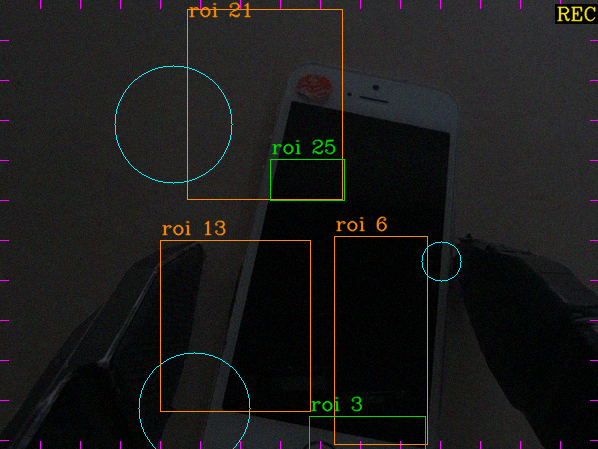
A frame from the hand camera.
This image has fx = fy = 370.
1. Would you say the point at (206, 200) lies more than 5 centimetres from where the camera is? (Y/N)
Y.
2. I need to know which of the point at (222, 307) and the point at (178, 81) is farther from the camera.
The point at (178, 81).
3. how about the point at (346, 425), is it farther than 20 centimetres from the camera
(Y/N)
N.
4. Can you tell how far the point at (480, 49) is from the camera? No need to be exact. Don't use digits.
Thirteen centimetres.
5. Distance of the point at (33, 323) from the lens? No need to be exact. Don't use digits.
Ten centimetres.
